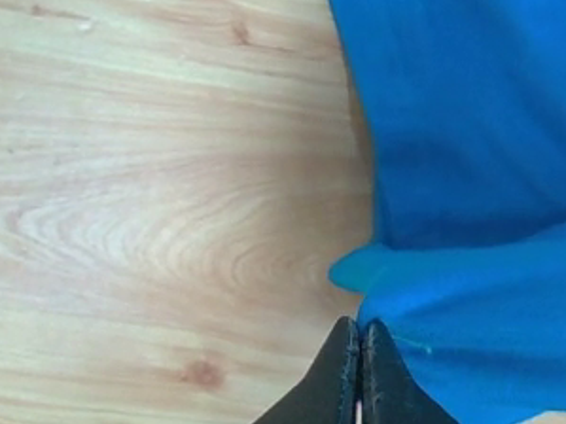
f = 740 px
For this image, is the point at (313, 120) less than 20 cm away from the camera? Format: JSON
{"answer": false}
